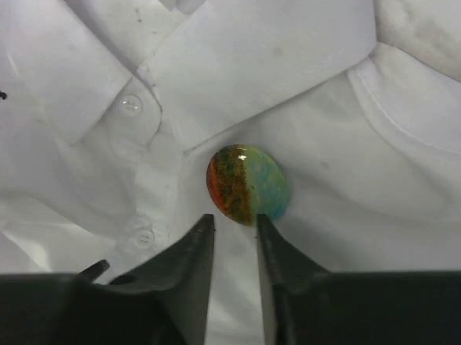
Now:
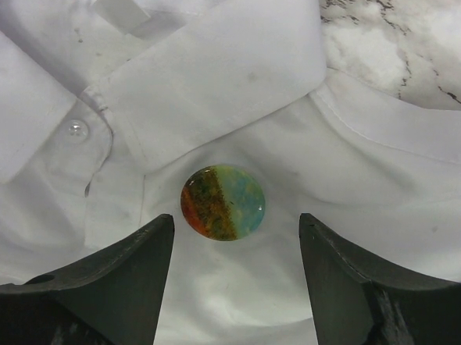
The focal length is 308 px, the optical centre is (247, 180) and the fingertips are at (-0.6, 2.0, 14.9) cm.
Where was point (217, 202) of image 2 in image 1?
[239, 182]
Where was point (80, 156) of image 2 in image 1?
[134, 129]
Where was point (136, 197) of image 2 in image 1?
[174, 171]
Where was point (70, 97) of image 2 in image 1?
[126, 73]
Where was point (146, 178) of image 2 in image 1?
[183, 154]
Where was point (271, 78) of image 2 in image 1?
[299, 52]
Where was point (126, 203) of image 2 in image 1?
[167, 176]
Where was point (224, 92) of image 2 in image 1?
[253, 68]
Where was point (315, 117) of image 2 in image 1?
[352, 101]
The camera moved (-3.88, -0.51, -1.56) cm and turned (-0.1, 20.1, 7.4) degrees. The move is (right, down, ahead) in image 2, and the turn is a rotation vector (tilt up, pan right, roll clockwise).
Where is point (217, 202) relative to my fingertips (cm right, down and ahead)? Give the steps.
Match in image 1: (239, 182)
Lens distortion: small
Without the rotation = (239, 182) rotated by (0.1, -20.1, -7.4) degrees = (126, 190)
Disparity in x = 126 - 217 = -91 px
Pixels from centre = 126 - 247 = -121 px
Depth = (focal length * move right - pixels from centre * move ahead) / disparity = (308 * (-3.88) - (-121) * (-1.56)) / (-91) = (-1195.04 - 188.76) / (-91) = -1383.8 / (-91) = 15.2 cm
Right of the camera = (x - centre x) * depth / focal length = (217 - 247) * 15.2 / 308 = -1.5 cm
Down from the camera = (y - centre y) * depth / focal length = (202 - 180) * 15.2 / 308 = 1.1 cm
Offset = (right, down, depth) - fingertips = (-1.5, 1.1, 15.2) - (-0.6, 2.0, 14.9) = (-0.9, -0.9, 0.3) cm
Between the fingers? maybe
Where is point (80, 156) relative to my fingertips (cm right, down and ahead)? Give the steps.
Match in image 1: (134, 129)
Lens distortion: small
Without the rotation = (134, 129) rotated by (0.1, -20.1, -7.4) degrees = (-21, 143)
Disparity in x = -21 - 80 = -101 px
Pixels from centre = -21 - 247 = -268 px
Depth = (focal length * move right - pixels from centre * move ahead) / disparity = (308 * (-3.88) - (-268) * (-1.56)) / (-101) = (-1195.04 - 418.08) / (-101) = -1613.12 / (-101) = 16.0 cm
Right of the camera = (x - centre x) * depth / focal length = (80 - 247) * 16.0 / 308 = -8.7 cm
Down from the camera = (y - centre y) * depth / focal length = (156 - 180) * 16.0 / 308 = -1.2 cm
Offset = (right, down, depth) - fingertips = (-8.7, -1.2, 16.0) - (-0.6, 2.0, 14.9) = (-8.1, -3.2, 1.1) cm
Between the fingers? no
